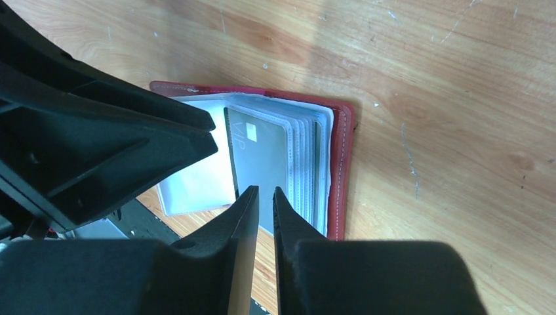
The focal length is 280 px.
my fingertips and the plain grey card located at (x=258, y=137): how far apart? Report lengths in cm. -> approx. 3.6 centimetres
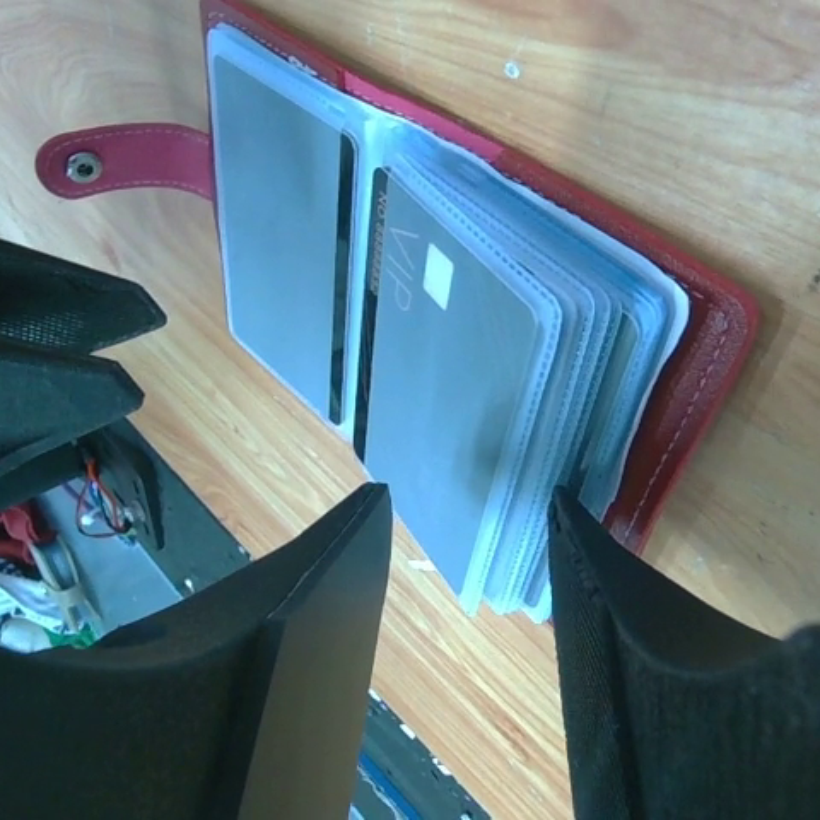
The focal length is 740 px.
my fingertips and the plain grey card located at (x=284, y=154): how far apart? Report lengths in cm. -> approx. 9.1 centimetres
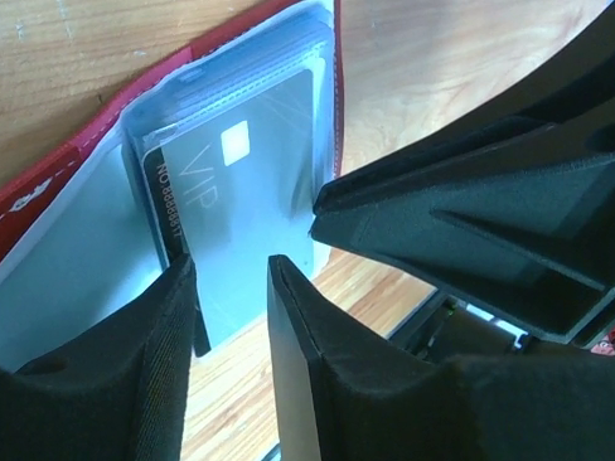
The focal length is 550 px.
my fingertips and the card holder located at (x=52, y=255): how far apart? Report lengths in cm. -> approx. 4.7 centimetres
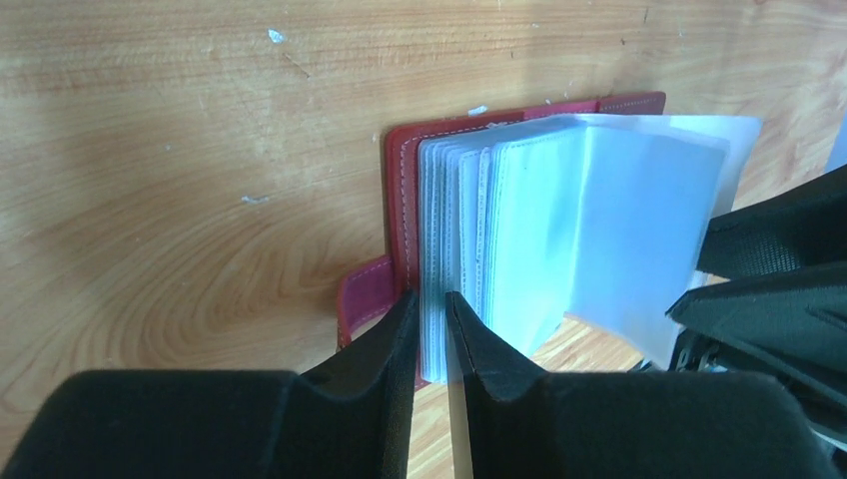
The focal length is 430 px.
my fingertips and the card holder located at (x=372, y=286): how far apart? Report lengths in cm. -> approx. 2.1 centimetres
